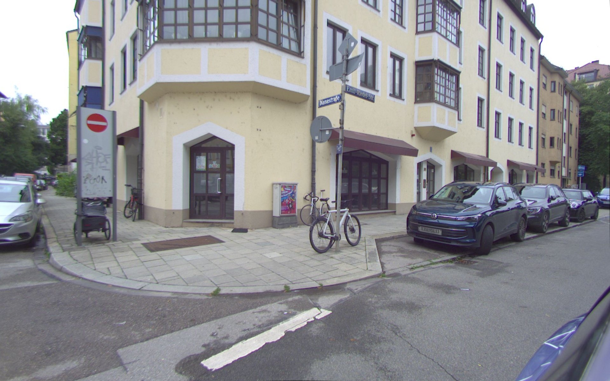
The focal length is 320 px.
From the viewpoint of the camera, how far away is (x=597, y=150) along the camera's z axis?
46.2 m

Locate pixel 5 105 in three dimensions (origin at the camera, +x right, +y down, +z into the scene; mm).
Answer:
(-58075, -15322, 62029)

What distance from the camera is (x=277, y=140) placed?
9.70 m

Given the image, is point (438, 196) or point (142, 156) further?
point (142, 156)

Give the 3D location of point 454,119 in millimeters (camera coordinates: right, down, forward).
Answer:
(7705, -3275, 15869)

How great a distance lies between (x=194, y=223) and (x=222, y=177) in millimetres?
1529

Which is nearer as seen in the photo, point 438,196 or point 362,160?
point 438,196

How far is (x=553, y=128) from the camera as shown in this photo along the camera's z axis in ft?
106

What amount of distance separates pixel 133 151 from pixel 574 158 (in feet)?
162

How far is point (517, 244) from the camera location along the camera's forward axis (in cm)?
828

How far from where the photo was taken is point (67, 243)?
6924 mm

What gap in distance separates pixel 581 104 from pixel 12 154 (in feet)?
294

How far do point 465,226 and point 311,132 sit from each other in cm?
400

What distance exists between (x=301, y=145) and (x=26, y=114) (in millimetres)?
79177

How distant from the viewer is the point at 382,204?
14.7 metres

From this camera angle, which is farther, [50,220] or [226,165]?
[50,220]

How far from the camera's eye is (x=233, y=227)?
915 cm

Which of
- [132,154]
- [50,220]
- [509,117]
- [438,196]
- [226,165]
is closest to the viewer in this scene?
[438,196]

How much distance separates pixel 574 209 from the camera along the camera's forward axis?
1262cm

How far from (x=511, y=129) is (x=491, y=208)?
849 inches

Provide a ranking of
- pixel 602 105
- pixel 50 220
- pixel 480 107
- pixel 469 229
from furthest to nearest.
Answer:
pixel 602 105
pixel 480 107
pixel 50 220
pixel 469 229

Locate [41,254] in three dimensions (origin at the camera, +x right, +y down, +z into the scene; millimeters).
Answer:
(-5433, 1364, 6615)

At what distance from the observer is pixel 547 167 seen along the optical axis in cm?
2799
